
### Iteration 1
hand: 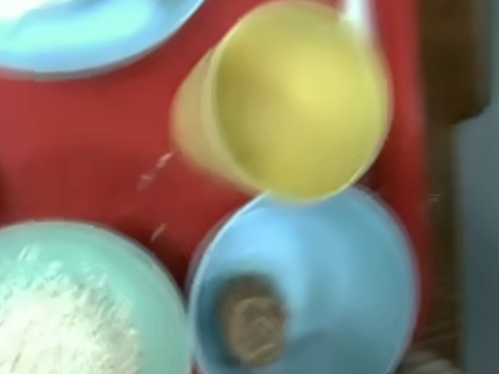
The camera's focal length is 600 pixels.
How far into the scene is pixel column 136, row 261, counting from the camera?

~26.2 cm

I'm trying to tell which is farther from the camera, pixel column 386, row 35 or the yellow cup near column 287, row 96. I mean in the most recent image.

pixel column 386, row 35


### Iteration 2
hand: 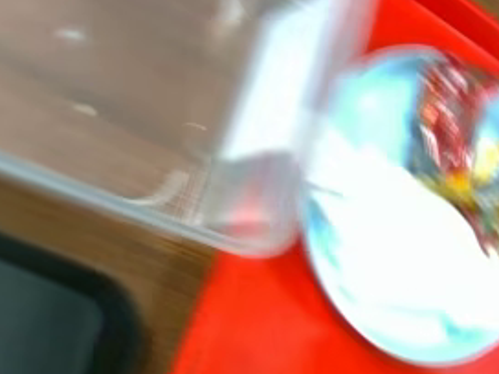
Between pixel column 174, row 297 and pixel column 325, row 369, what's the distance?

~9.9 cm

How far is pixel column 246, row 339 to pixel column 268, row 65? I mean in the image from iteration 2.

~14.3 cm

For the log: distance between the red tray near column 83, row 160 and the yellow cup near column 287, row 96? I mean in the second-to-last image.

~10.0 cm

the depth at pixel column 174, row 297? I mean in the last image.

~30.4 cm

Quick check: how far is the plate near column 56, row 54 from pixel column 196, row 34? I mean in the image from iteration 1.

~7.2 cm

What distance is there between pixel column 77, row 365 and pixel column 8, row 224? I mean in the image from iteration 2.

~7.6 cm

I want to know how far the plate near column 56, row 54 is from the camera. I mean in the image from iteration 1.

~26.2 cm

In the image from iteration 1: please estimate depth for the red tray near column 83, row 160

~28.0 cm

